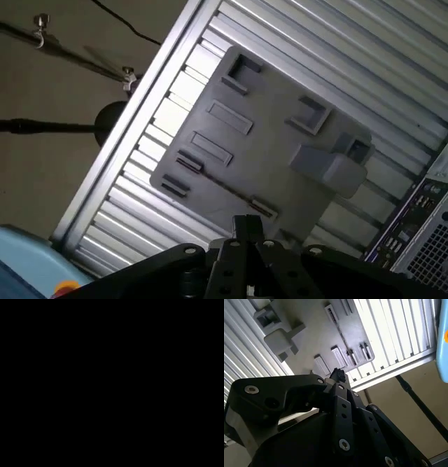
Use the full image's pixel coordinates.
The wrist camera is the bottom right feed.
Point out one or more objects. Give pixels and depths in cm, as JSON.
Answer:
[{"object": "tray", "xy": [312, 330], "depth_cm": 31.2}]

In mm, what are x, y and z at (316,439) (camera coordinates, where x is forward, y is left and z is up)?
(67, 9, -28)

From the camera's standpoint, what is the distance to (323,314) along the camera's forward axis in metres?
0.296

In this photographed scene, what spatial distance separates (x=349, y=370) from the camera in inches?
14.28

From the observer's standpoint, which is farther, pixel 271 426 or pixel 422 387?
pixel 422 387

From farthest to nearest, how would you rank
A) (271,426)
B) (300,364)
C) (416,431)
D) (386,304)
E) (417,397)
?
(416,431)
(417,397)
(300,364)
(386,304)
(271,426)

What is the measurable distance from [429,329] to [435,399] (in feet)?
4.429

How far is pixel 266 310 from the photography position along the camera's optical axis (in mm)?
263

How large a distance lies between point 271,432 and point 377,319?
0.319 metres

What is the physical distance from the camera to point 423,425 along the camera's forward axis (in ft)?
5.200

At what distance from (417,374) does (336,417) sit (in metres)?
1.374

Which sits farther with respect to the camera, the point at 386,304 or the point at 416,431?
the point at 416,431

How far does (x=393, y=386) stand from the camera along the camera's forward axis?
1318mm

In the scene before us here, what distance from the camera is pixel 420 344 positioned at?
33.7 centimetres

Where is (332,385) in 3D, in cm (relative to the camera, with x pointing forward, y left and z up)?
(12.6, 0.2, -0.2)

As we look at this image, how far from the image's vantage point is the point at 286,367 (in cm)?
36.4

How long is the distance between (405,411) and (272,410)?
64.71 inches

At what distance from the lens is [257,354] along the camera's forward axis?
13.61 inches
